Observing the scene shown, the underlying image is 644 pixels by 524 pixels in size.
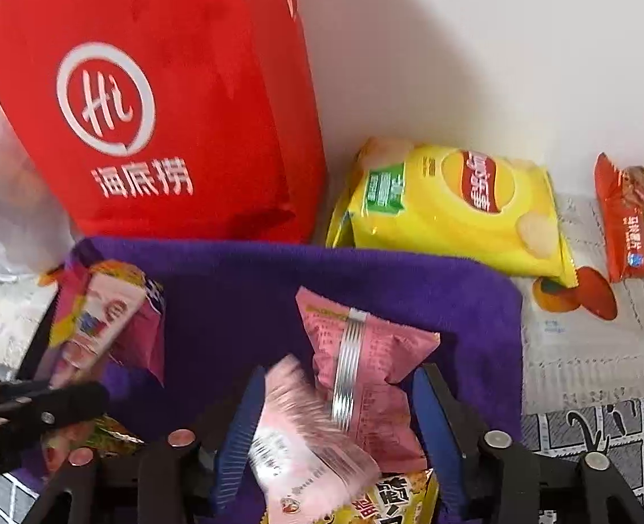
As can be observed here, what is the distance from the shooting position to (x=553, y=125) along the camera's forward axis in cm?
24.8

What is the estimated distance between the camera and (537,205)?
0.23 m

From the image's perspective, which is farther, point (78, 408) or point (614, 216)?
point (614, 216)

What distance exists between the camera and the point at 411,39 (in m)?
0.22

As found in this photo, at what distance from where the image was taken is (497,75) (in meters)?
0.23

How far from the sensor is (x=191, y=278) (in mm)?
253

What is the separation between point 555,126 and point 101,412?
1.274 feet

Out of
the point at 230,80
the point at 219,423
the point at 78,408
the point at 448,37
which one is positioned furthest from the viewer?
the point at 448,37

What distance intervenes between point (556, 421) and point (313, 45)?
12.19 inches

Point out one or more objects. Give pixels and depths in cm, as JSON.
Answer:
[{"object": "pale pink packet", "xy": [304, 446], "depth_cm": 13.4}, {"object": "yellow crisp bag", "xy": [457, 207], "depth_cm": 23.1}]

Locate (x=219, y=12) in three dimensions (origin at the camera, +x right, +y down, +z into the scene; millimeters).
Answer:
(-48, -113, 125)

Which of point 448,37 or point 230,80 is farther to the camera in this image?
point 448,37

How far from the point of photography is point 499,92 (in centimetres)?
23.9

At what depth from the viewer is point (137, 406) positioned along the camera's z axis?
0.654ft

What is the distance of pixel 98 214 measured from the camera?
25.9 cm

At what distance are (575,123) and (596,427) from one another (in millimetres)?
253

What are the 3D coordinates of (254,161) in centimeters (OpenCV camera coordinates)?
(-3.9, -5.8, 19.5)

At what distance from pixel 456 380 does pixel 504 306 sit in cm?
5.5
